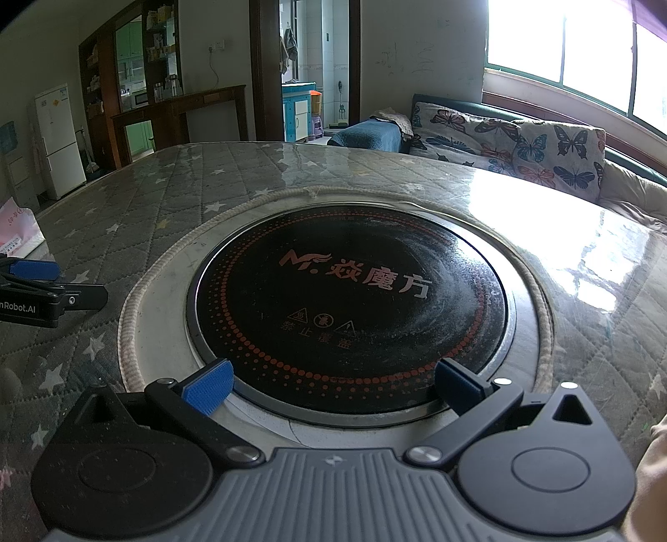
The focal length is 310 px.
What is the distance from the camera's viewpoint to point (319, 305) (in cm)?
19.9

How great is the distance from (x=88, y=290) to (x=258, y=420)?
0.163 meters

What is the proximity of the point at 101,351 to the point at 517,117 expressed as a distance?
197.5 centimetres

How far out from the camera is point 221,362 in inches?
4.52

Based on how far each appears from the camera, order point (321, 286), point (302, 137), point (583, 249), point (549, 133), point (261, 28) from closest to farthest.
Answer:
point (321, 286) < point (583, 249) < point (549, 133) < point (261, 28) < point (302, 137)

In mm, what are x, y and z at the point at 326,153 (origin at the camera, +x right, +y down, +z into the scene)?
(-14, -219, 471)

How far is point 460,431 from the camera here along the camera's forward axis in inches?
2.55

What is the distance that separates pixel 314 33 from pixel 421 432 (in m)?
4.578

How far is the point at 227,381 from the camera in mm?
137

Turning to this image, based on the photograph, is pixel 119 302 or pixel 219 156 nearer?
pixel 119 302

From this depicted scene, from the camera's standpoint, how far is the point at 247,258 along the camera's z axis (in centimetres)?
24.2

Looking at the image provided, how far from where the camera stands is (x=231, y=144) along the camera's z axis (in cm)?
56.2

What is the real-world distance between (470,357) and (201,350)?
0.513 feet

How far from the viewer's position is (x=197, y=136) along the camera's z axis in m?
2.339

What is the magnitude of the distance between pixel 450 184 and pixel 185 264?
0.325 m

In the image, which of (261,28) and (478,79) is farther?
(261,28)

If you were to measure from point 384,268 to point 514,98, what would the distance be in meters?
2.472

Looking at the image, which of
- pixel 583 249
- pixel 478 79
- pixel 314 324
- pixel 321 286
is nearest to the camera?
pixel 314 324

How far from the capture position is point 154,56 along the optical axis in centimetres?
207.0

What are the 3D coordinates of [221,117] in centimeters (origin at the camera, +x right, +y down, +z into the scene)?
(-93.8, -142.2, 217.2)

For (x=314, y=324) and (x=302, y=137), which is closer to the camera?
(x=314, y=324)

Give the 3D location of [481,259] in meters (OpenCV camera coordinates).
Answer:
(0.124, -0.025, 0.242)

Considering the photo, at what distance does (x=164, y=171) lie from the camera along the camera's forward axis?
1.508 ft
